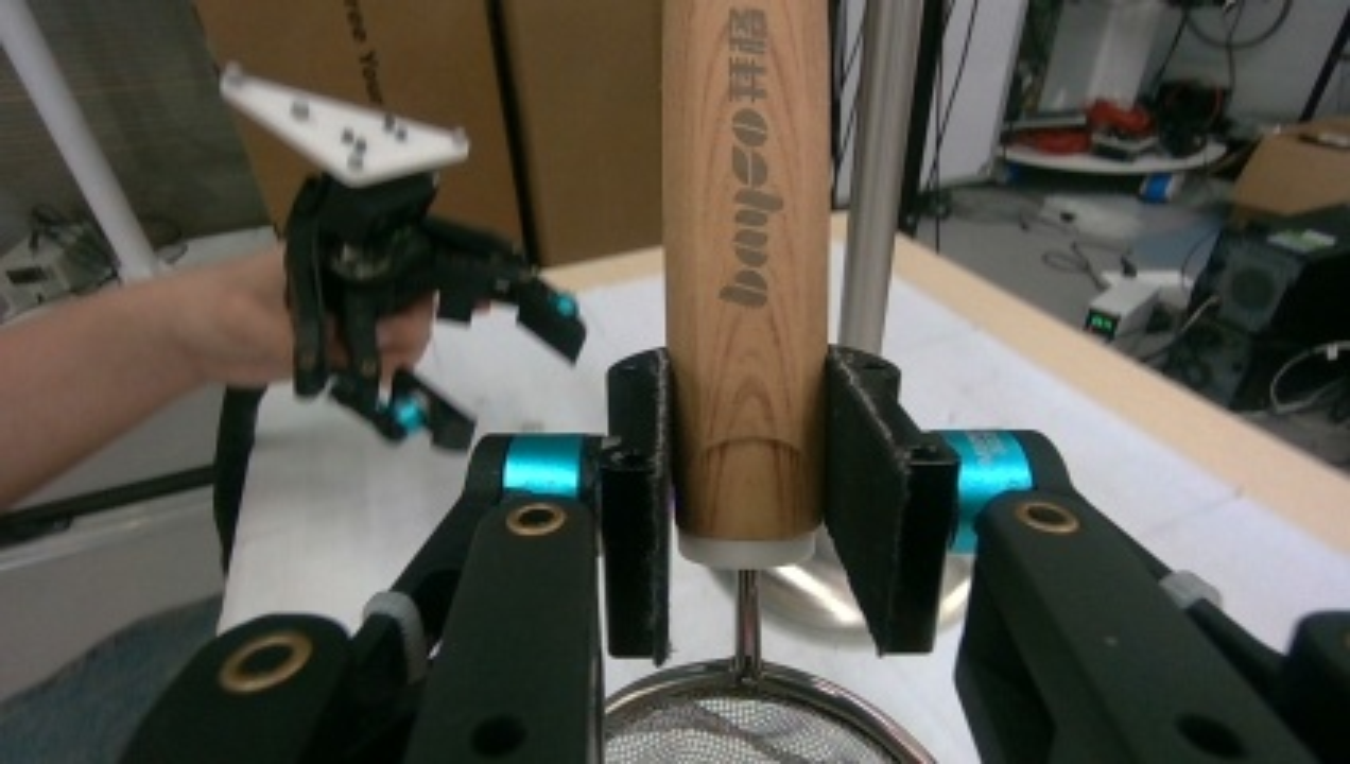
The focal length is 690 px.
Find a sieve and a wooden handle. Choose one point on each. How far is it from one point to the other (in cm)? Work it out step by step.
Sieve: at (737, 708), depth ≈ 12.4 cm
Wooden handle: at (746, 46), depth ≈ 9.3 cm
Offset across the image ≈ 10.4 cm
Depth offset = 12.4 − 9.3 = 3.1 cm
Distance = √(offset across the image² + depth offset²) = √(10.4² + 3.1²) = 10.9 cm
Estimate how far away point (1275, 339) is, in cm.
137.3
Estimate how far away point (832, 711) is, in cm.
12.4
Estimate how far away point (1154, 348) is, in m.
1.629
